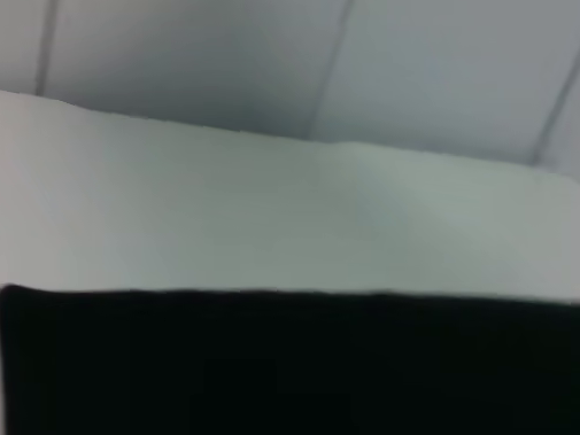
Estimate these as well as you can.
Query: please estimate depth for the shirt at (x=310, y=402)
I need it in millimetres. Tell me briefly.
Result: I'd say 393 mm.
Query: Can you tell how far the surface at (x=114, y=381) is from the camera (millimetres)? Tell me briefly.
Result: Around 363 mm.
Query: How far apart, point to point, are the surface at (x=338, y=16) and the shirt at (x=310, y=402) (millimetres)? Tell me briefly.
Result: About 614 mm apart.
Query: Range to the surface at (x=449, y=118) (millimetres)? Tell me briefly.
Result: Estimated at 1043 mm.
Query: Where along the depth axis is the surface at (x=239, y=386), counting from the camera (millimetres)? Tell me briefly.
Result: 389 mm, roughly.
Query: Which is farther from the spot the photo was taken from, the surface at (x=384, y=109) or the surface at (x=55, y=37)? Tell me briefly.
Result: It would be the surface at (x=384, y=109).
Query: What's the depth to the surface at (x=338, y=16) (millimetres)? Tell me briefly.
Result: I'd say 891 mm.
